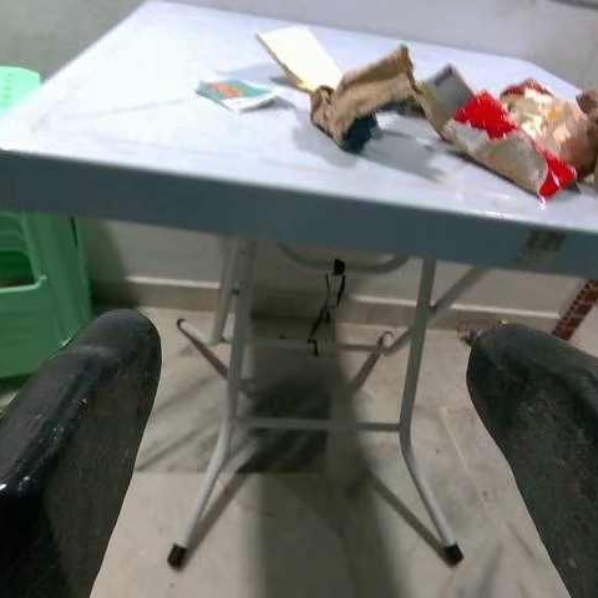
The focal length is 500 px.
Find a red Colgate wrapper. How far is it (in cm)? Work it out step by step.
Pixel: (482, 130)
Edges: (460, 108), (555, 193)
Apparent size = √((555 − 460)² + (193 − 108)²) = 127 px
Real size ≈ 11.3 cm
Distance from the camera = focal length × real size ÷ apparent size = 500 × 11.3 ÷ 127 = 44.5 cm
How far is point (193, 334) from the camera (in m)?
1.311
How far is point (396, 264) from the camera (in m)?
0.938
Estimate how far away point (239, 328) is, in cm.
89.2
